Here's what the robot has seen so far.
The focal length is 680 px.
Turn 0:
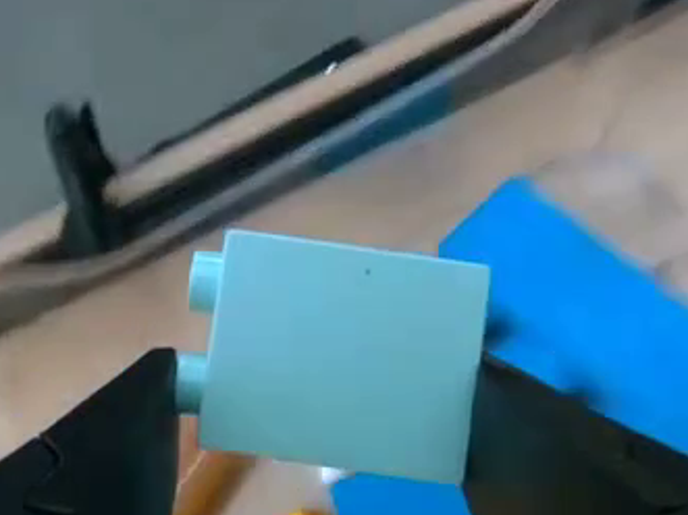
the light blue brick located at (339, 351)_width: 3.8 cm
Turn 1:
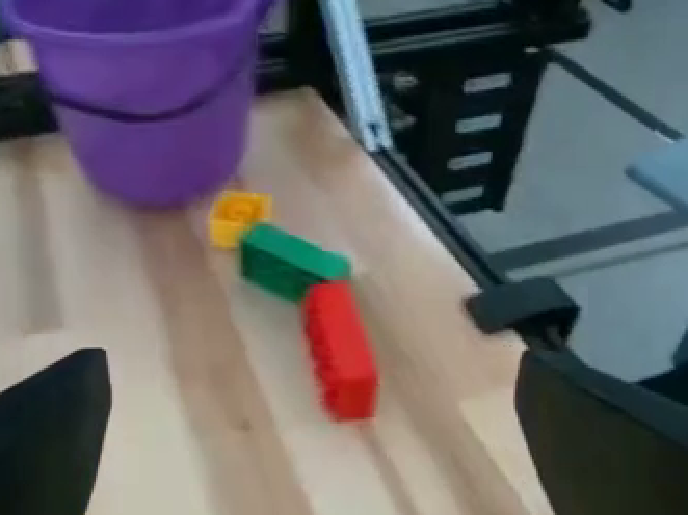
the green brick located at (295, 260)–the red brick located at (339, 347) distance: 6.6 cm
